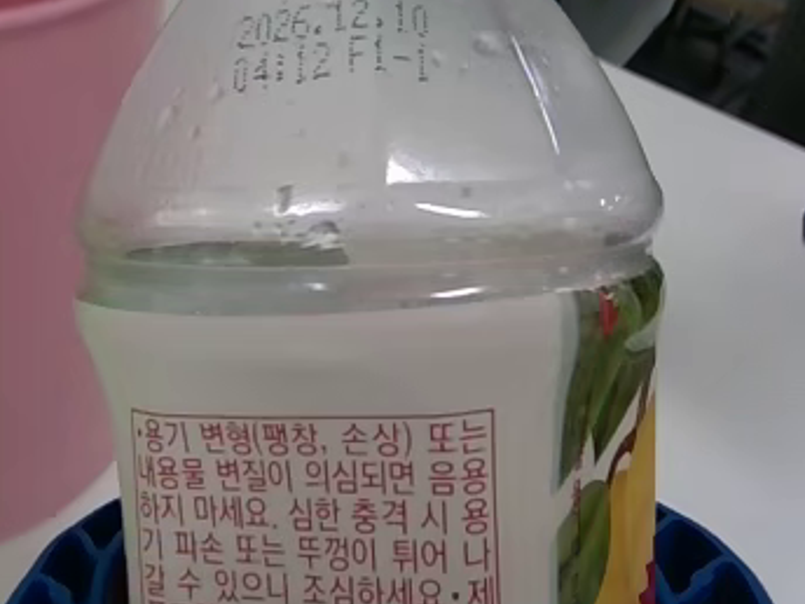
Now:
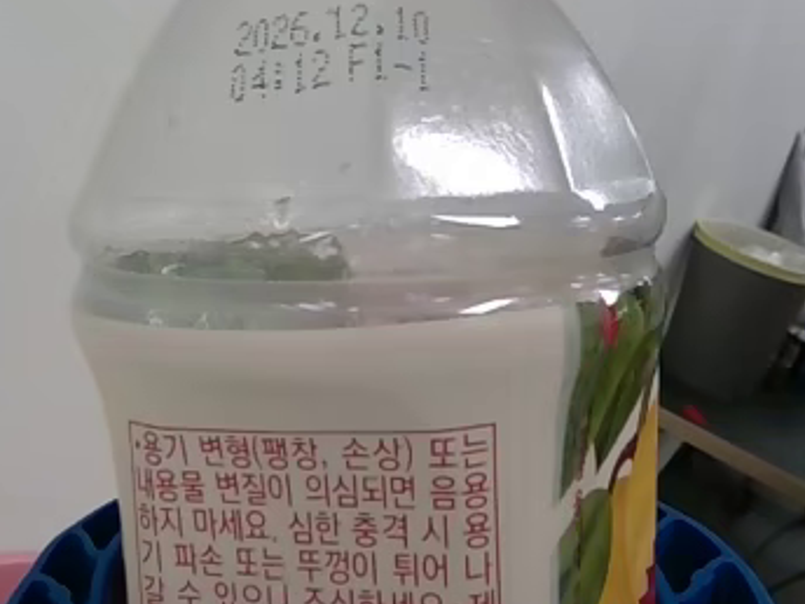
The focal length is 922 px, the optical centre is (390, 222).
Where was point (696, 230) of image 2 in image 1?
out of view
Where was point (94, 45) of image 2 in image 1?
out of view
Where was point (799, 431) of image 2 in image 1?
out of view
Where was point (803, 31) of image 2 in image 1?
out of view
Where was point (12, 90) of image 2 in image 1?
out of view
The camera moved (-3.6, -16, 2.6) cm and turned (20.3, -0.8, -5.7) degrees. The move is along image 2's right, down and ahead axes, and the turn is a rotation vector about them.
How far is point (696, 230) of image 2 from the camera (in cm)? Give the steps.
Same point in image 1: out of view, so can't triangulate
Depth by eye ≈ 141.2 cm
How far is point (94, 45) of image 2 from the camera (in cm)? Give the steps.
Same point in image 1: out of view, so can't triangulate
Depth by eye ≈ 36.0 cm
